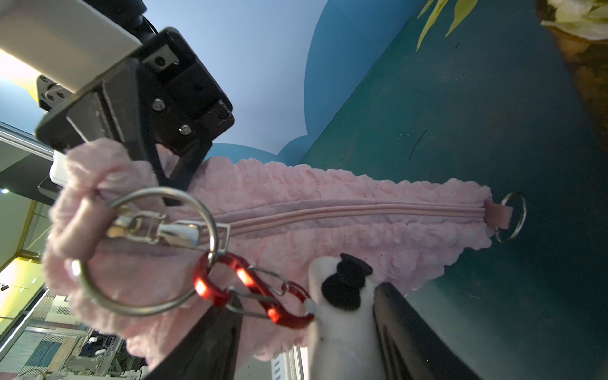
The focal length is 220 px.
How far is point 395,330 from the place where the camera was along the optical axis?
0.07 m

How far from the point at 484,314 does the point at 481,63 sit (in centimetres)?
36.2

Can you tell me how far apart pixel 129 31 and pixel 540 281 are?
15.25 inches

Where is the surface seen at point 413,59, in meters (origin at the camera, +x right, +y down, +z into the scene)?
(0.262, -0.290, 0.502)

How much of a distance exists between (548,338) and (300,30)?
688 millimetres

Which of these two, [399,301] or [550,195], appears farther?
[550,195]

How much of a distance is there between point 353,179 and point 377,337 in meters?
0.12

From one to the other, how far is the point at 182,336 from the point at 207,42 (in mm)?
667

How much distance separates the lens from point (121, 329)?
9.2 cm

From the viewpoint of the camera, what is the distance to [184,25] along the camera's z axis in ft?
1.75

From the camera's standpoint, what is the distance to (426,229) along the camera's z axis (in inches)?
6.67

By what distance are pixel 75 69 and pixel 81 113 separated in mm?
25

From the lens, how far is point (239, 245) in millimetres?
116

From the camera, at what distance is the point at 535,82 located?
28.5 centimetres

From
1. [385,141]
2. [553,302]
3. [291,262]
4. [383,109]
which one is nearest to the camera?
[291,262]

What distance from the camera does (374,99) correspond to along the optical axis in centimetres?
56.5

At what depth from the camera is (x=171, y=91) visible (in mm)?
137

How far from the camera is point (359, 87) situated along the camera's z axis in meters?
0.66

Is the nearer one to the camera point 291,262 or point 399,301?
point 399,301

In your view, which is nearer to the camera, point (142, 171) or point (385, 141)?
point (142, 171)

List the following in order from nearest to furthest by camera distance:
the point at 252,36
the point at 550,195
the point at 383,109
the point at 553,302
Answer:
the point at 553,302 < the point at 550,195 < the point at 383,109 < the point at 252,36

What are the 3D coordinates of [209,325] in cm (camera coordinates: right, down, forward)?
(-3.2, 4.2, 7.6)

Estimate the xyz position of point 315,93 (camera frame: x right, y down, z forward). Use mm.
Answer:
(37, -288, 675)
